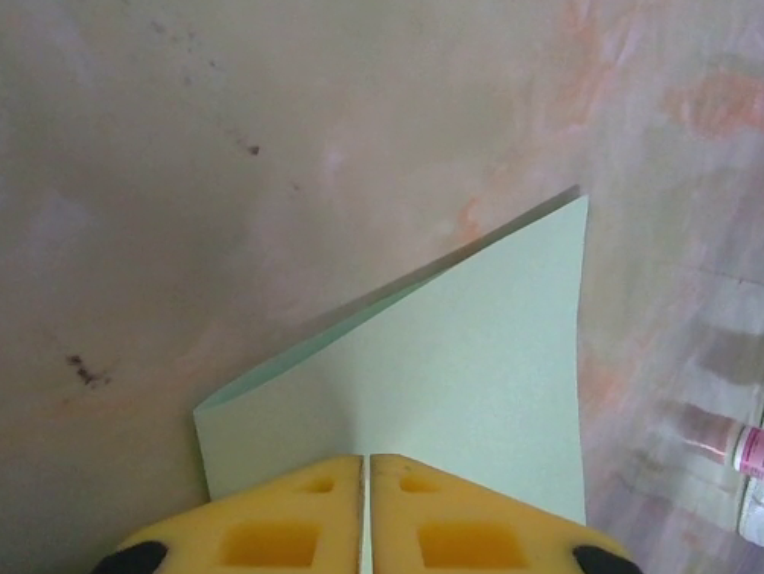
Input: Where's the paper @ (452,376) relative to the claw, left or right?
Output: right
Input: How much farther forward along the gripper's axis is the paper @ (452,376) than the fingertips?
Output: 1.6 cm
